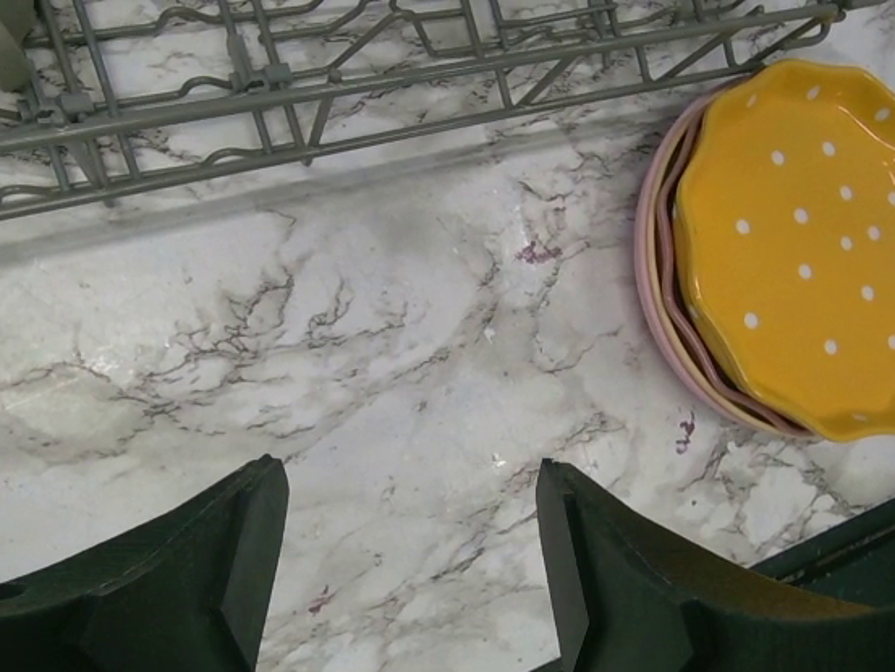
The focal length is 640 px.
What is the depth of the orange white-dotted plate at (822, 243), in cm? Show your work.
Real size: about 18.8 cm
Edges: (812, 63), (812, 429)
Size in the image = 429 - 63 = 366 px
Distance from the camera = focal length * real size / size in the image = 640 * 18.8 / 366 = 32.9 cm
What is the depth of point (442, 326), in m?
0.32
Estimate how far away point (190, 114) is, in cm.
24.7
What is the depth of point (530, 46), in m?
0.33
